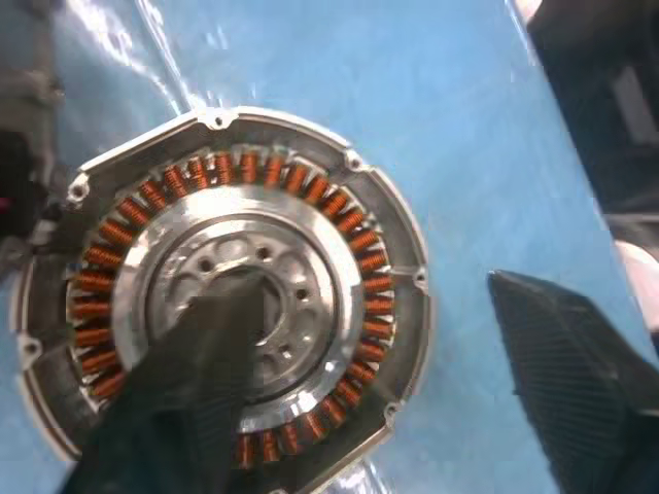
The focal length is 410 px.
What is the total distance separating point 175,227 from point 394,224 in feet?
0.194

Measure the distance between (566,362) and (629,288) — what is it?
133 millimetres

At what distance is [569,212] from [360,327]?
0.107 metres

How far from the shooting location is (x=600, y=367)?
0.064 meters

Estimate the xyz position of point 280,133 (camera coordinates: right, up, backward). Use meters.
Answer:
(-0.013, 0.030, -0.104)

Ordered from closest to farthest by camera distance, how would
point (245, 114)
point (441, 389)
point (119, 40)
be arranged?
point (245, 114)
point (119, 40)
point (441, 389)

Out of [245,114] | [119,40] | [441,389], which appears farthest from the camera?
[441,389]

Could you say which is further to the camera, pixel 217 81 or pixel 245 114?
pixel 217 81

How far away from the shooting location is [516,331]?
9.2 centimetres

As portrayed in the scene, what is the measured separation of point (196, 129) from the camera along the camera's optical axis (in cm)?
10.0

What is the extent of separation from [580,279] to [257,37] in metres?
0.152

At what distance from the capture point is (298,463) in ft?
0.344

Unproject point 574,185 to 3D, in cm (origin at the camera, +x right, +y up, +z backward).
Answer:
(9.8, 2.6, -16.2)

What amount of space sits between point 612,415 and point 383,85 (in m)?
0.115

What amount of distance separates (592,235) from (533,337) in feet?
0.354

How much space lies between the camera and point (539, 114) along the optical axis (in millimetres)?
157

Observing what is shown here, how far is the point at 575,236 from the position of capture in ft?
0.532

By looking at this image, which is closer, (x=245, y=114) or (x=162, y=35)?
(x=245, y=114)

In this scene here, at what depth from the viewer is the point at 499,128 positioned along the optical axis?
0.152 metres

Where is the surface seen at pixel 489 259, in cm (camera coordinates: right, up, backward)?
(5.9, -0.4, -15.1)

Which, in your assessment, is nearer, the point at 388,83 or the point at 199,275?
the point at 199,275

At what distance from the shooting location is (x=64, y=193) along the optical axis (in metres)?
0.095

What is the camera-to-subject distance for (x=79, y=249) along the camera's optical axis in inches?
3.96
